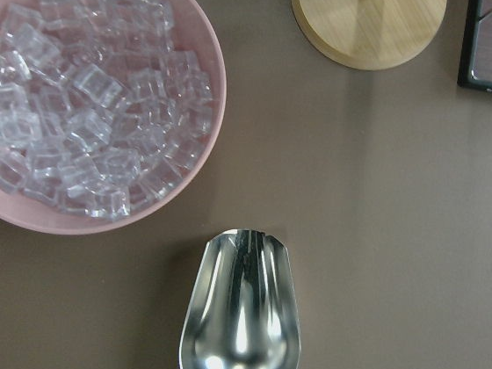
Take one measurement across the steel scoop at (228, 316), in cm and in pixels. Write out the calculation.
Actual size ≈ 9.3 cm
Edge pixels: (185, 316), (297, 316)
Size in the image = 297 - 185 = 112 px
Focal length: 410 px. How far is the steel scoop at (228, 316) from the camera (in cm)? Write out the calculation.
Depth = focal length · actual size / size in the image = 410 · 9.3 / 112 = 34.0 cm
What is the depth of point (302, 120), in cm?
38.2
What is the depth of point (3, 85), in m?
0.290
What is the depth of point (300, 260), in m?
0.377
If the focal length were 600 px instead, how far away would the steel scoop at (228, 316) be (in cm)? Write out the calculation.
Depth = focal length · actual size / size in the image = 600 · 9.3 / 112 = 49.8 cm
